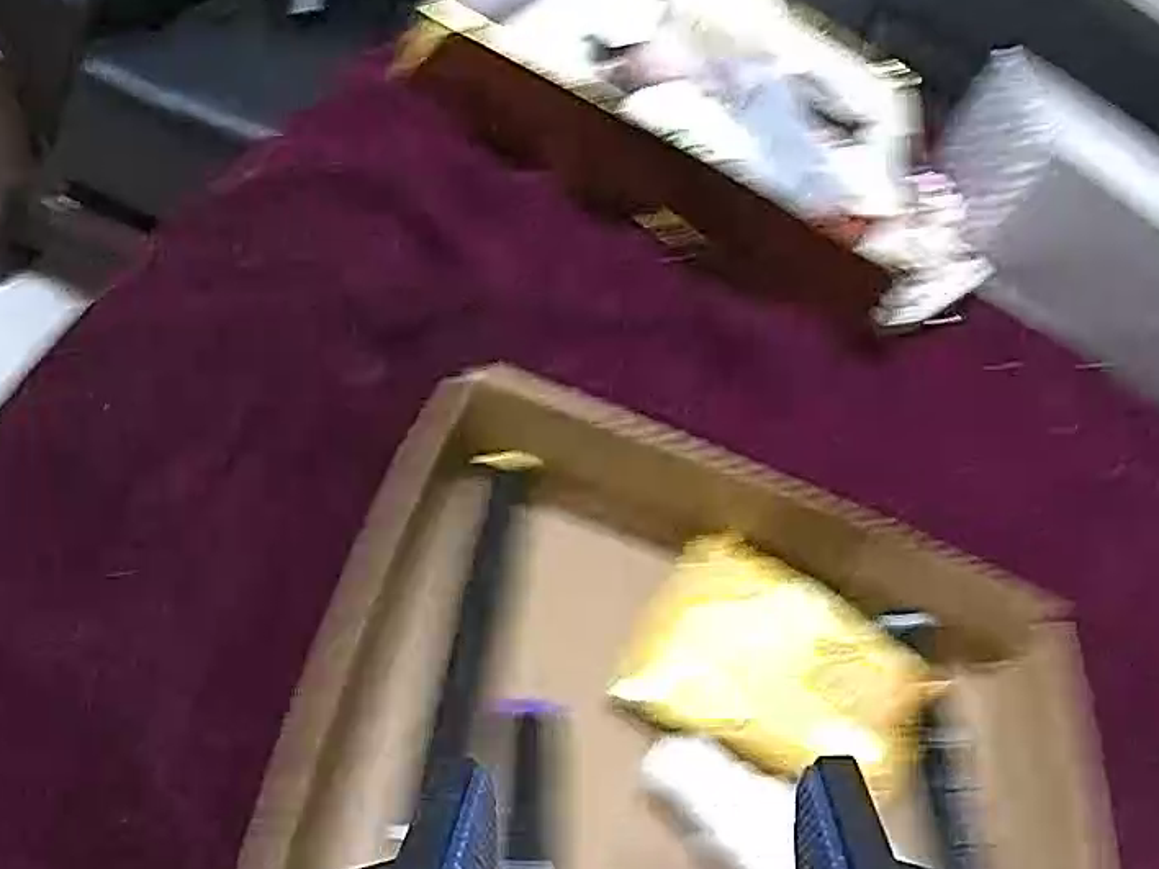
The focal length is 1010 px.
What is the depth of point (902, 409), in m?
0.41
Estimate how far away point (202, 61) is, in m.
0.99
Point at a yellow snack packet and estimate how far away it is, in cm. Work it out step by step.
Location: (744, 652)
Edges: (646, 607), (909, 733)
Apparent size = √((909 - 646)² + (733 - 607)²) = 292 px
Physical size ≈ 8.0 cm
Distance from the camera = focal length × physical size / apparent size = 1010 × 8.0 / 292 = 27.7 cm
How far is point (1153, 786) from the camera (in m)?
0.34
